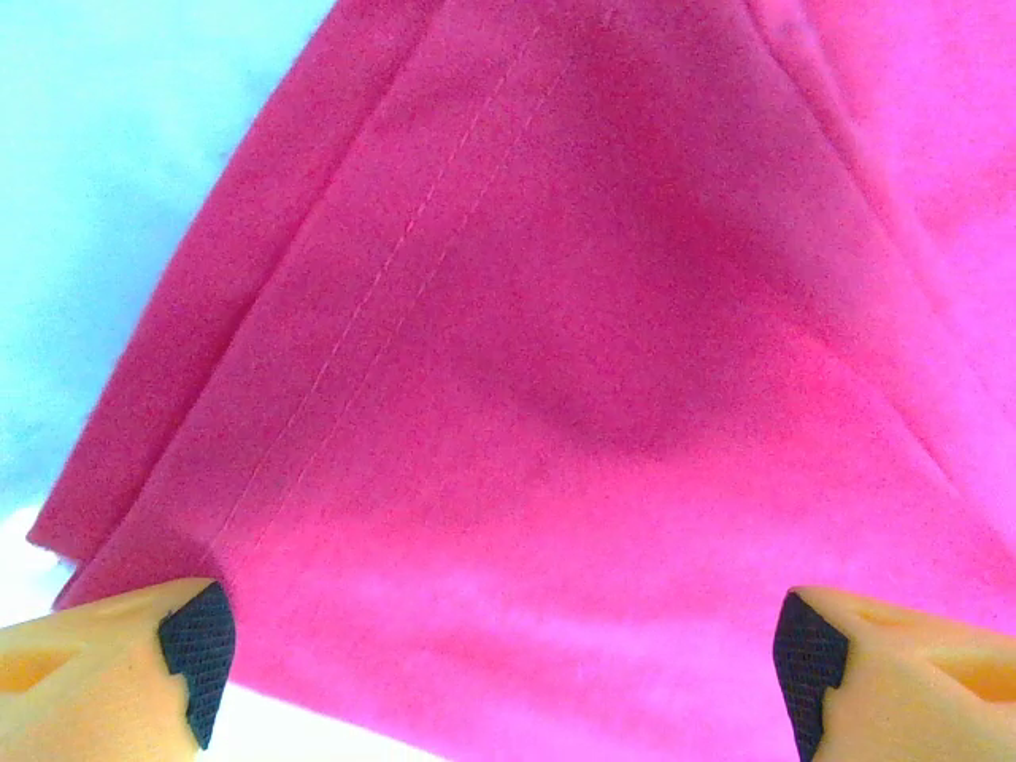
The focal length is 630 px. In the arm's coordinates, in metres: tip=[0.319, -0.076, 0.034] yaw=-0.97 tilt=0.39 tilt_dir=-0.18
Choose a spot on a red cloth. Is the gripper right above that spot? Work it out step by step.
Red cloth: at (577, 326)
Where the gripper would land: (472, 558)
Gap right in the picture ~ 0.019 m
Gap up in the picture ~ 0.042 m
Picture right, in the arm's axes = (cos(yaw), sin(yaw)) = (cos(-0.97), sin(-0.97)) = (0.565, -0.825)
Picture up, in the arm's axes = (-sin(yaw), cos(yaw)) = (0.825, 0.565)
Move = gap right * picture right + gap up * picture up = 0.019 * (0.565, -0.825) + 0.042 * (0.825, 0.565) = (0.045, 0.008) m
New position = tip + move = (0.319, -0.076) + (0.045, 0.008) = (0.364, -0.068) m
Distance to move = sqrt(0.045**2 + 0.008**2) = 0.046 m
Lined up (within 0.02 m)? 0.046 >= 0.02, so no
